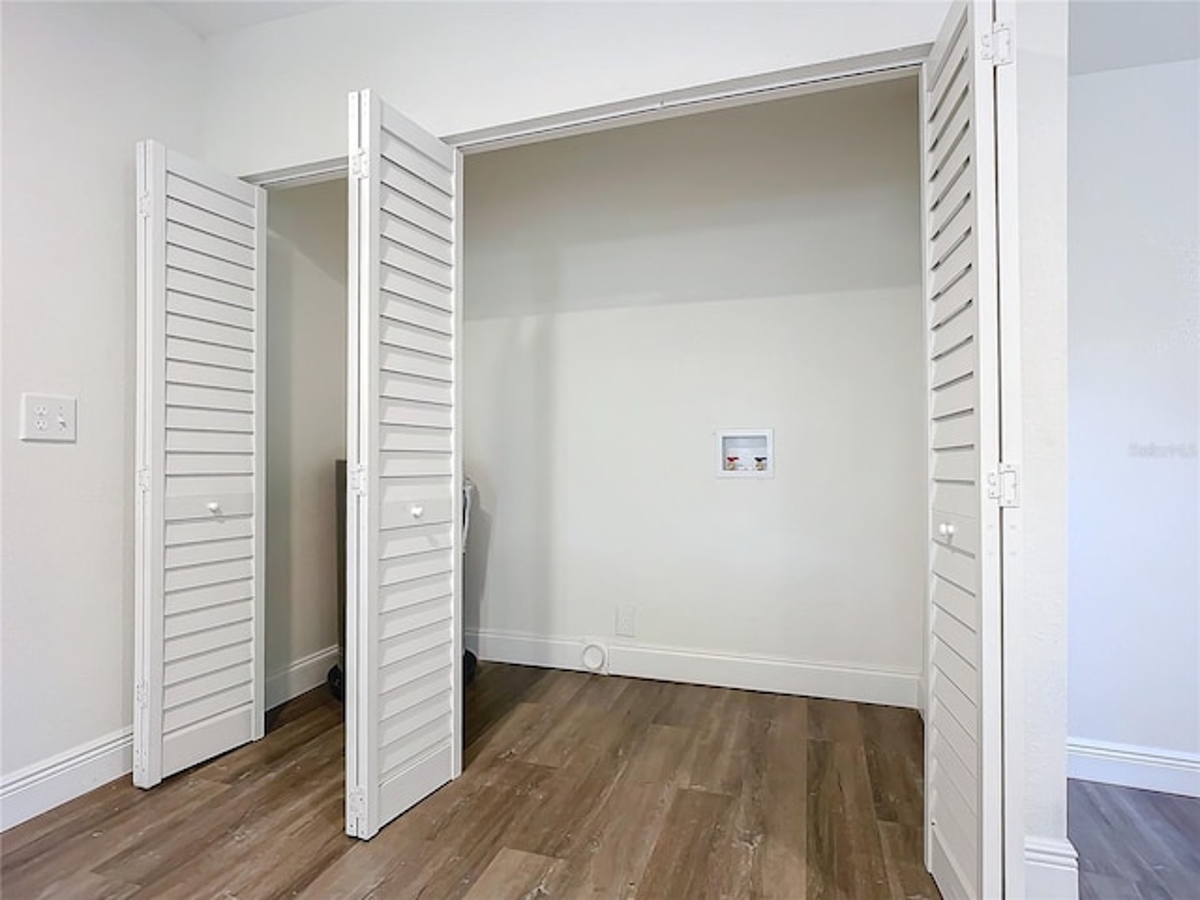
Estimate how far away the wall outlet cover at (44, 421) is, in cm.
194.9
